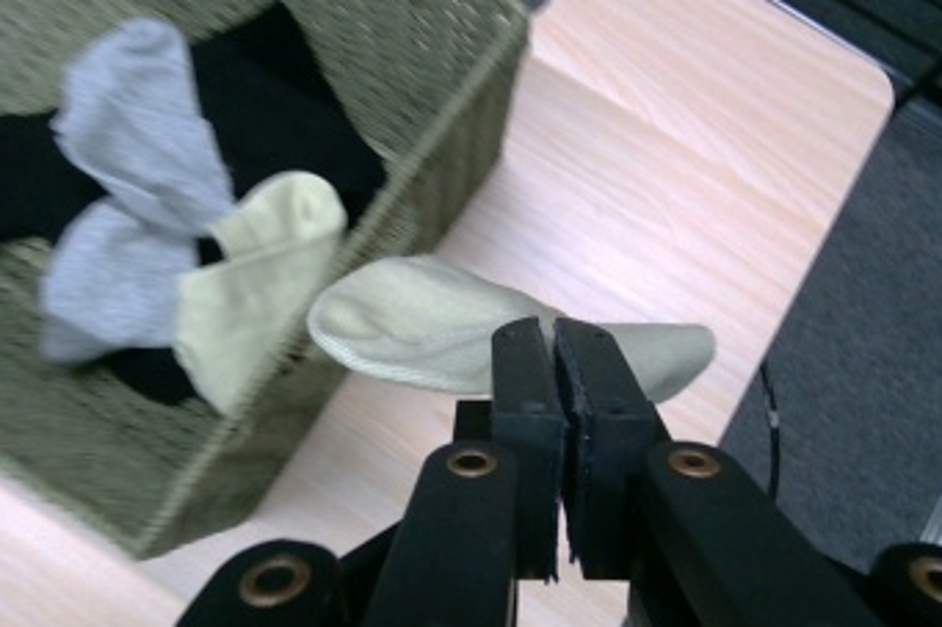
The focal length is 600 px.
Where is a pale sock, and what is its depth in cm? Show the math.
Pixel: (244, 296)
Endpoints: (191, 374), (319, 181)
Apparent size = sqrt((319 - 191)^2 + (374 - 181)^2) = 232 px
Real size ≈ 12.2 cm
Depth = focal length * real size / apparent size = 600 * 12.2 / 232 = 31.6 cm
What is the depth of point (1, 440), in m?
0.221
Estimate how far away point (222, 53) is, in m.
0.347
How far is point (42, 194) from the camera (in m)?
0.324
